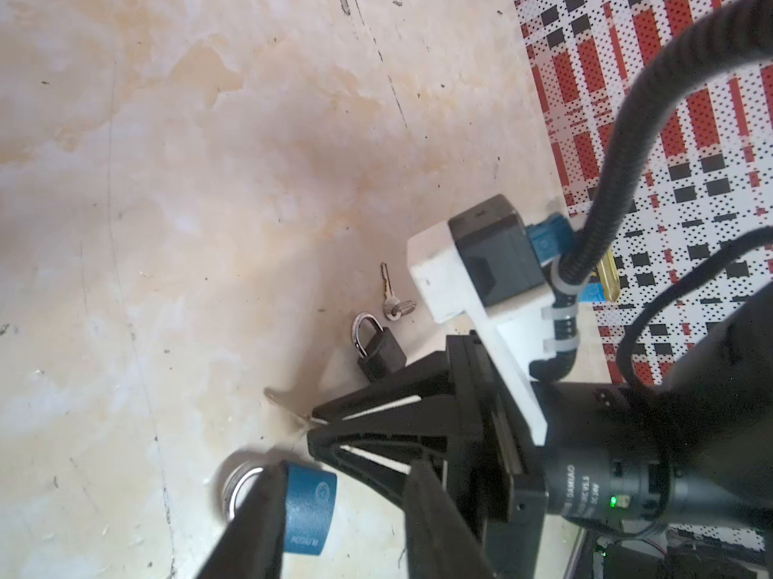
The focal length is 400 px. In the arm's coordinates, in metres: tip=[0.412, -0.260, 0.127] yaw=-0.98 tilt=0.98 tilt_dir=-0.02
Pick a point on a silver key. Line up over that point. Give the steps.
Silver key: at (397, 309)
Going straight down, the gripper lands at: (172, 446)
Gap right in the picture ≈ 0.150 m
Gap up in the picture ≈ 0.074 m
Picture right, in the arm's axes = (cos(yaw), sin(yaw)) = (cos(-0.98), sin(-0.98)) = (0.557, -0.830)
Picture up, in the arm's axes = (-sin(yaw), cos(yaw)) = (0.830, 0.557)
Move = gap right × picture right + gap up × picture up = 0.150 × (0.557, -0.830) + 0.074 × (0.830, 0.557) = (0.145, -0.083) m
New position = tip + move = (0.412, -0.260) + (0.145, -0.083) = (0.557, -0.343) m
Length of the move = √(0.145² + (-0.083)²) = 0.167 m
Lined up to begin with (within 0.02 m)? 0.167 ≥ 0.02, so no
